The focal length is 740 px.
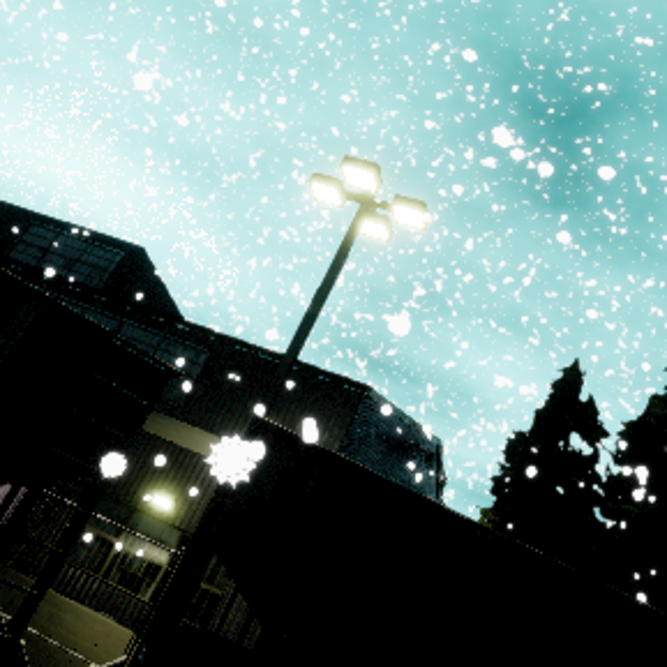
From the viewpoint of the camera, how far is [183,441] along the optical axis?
59.2ft

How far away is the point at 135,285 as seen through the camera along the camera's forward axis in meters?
24.7

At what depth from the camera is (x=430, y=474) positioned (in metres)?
27.4

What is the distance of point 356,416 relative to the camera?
17760 mm

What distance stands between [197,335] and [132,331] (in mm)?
1812

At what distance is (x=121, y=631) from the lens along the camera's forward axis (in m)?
16.7

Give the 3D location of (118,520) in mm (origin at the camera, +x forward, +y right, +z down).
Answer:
(17760, -4583, 3818)

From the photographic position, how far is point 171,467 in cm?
1784

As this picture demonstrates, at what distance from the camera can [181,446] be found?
18.0 m

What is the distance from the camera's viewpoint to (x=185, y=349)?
62.9 ft

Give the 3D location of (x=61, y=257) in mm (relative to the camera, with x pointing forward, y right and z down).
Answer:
(24956, -8780, -2729)

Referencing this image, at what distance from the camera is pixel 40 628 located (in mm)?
17019

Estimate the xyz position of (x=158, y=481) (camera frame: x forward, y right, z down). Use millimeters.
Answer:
(17780, -3796, 3032)
